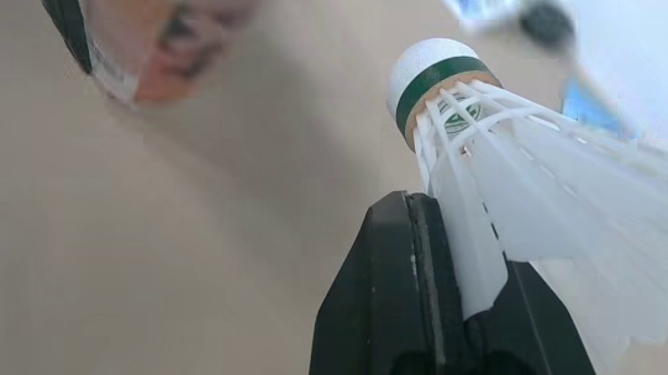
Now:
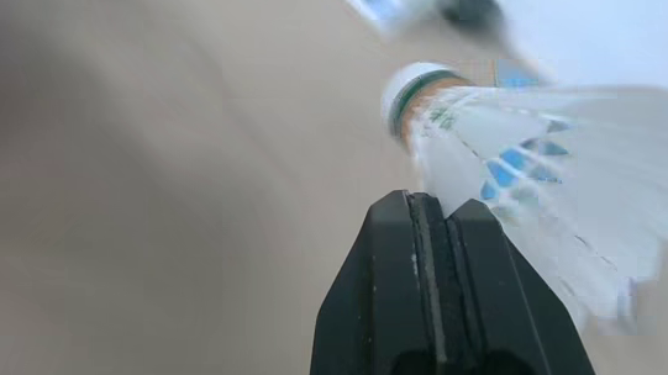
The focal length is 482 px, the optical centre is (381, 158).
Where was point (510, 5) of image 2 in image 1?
[584, 27]
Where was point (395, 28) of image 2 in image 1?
[482, 33]
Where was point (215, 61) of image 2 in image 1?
[348, 37]
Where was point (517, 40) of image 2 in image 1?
[584, 59]
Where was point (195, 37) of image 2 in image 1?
[334, 16]
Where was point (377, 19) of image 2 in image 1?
[468, 22]
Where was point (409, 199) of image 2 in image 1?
on the gripper
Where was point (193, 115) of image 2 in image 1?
[334, 77]
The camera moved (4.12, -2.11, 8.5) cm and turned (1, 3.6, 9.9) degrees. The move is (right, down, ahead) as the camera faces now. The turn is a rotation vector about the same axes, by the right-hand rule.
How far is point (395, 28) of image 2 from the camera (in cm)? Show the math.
Match in image 1: (482, 33)
Lens distortion: small
Without the rotation = (482, 33) rotated by (-1, -3.6, -9.9) degrees = (429, 30)
Parallax in x = 429 − 395 = 34 px
Pixels from centre = 429 − 381 = 48 px
Depth = (focal length × move right − pixels from centre × move ahead) ÷ parallax = (482 × 4.12 − 48 × 8.5) ÷ 34 = (1985.84 − 408) ÷ 34 = 1577.84 ÷ 34 = 46.4 cm
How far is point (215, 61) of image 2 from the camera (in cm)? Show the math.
Match in image 1: (348, 37)
Lens distortion: small
Without the rotation = (348, 37) rotated by (-1, -3.6, -9.9) degrees = (298, 55)
Parallax in x = 298 − 215 = 83 px
Pixels from centre = 298 − 381 = -83 px
Depth = (focal length × move right − pixels from centre × move ahead) ÷ parallax = (482 × 4.12 − (-83) × 8.5) ÷ 83 = (1985.84 − (-705.5)) ÷ 83 = 2691.34 ÷ 83 = 32.4 cm
